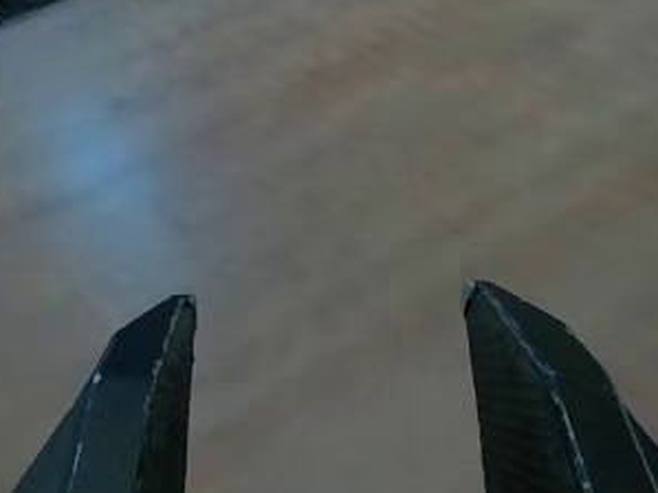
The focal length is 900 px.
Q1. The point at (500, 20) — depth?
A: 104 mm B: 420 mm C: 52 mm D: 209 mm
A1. B

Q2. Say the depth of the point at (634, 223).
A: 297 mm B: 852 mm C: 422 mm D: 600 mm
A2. A

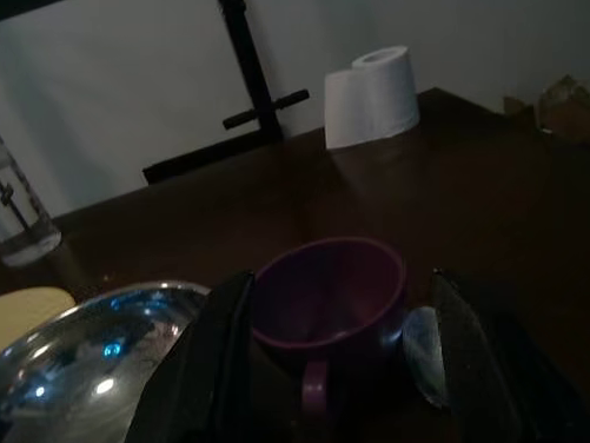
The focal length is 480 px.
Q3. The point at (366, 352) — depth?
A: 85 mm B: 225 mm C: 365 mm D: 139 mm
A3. B

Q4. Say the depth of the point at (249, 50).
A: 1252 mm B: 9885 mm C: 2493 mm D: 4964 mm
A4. A

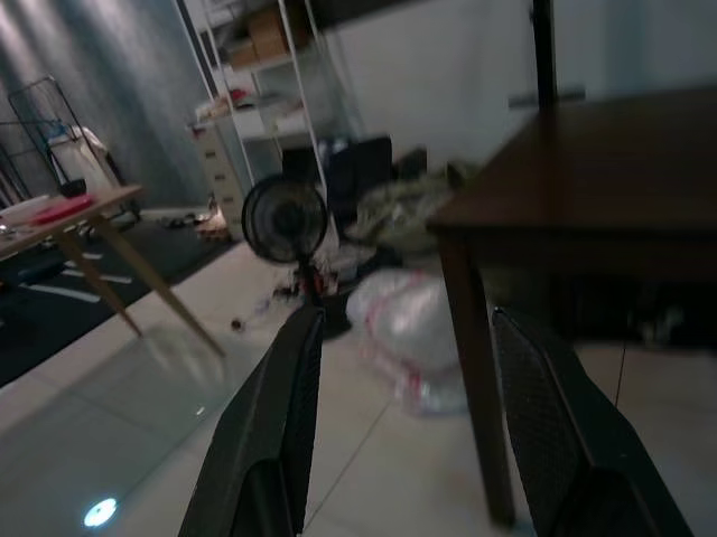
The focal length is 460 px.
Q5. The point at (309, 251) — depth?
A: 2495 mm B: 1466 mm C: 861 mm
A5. B

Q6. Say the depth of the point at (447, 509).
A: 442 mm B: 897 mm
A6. B

